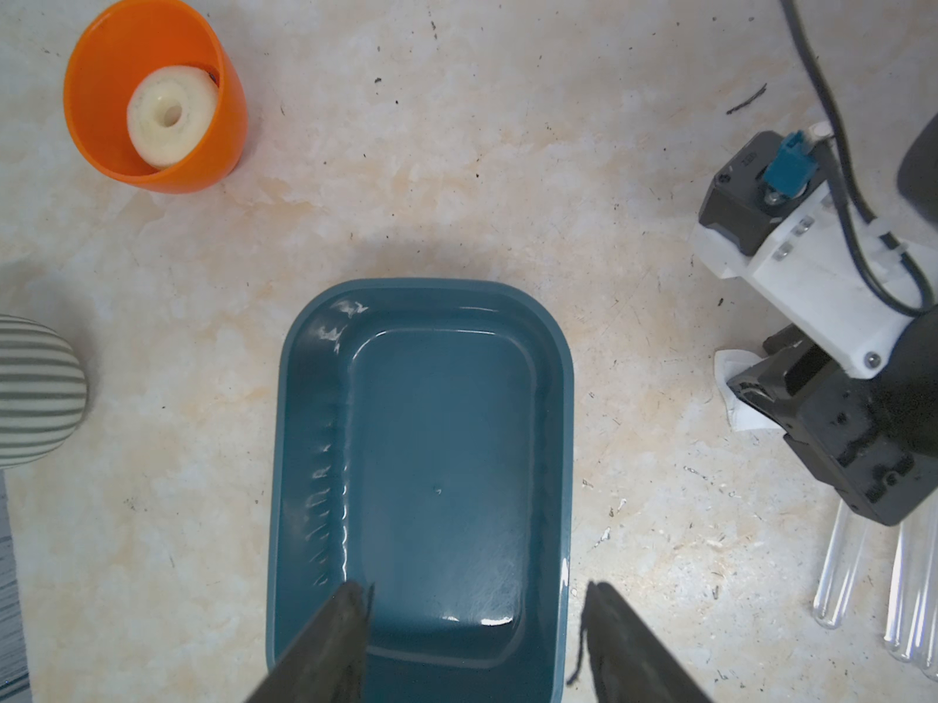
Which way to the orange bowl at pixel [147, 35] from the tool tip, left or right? Left
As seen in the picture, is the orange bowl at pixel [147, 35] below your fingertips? No
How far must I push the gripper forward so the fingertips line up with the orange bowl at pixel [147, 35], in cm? Around 25.9cm
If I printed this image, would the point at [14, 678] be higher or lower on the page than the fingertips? Lower
